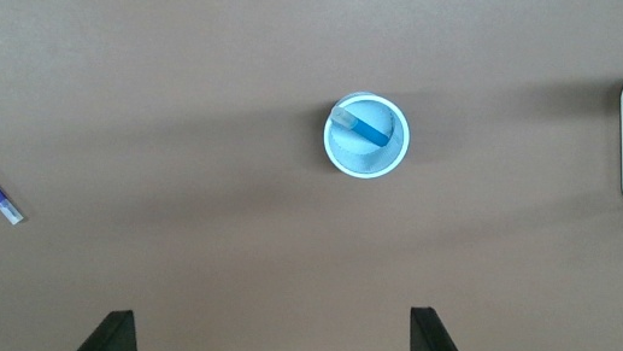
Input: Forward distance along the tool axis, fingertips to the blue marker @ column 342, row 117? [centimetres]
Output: 42.6 centimetres in the pointing direction.
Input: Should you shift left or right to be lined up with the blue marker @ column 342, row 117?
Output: Hmm, right.
